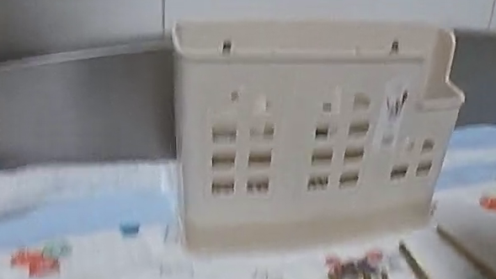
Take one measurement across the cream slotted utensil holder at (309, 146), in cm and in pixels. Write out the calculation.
Actual span: about 15.6 cm
Edge pixels: (315, 20), (323, 244)
Span in the image = sqrt((323 - 315)^2 + (244 - 20)^2) = 224 px
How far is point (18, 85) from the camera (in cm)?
32.9
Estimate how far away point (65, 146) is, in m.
0.371
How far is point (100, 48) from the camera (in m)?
0.346
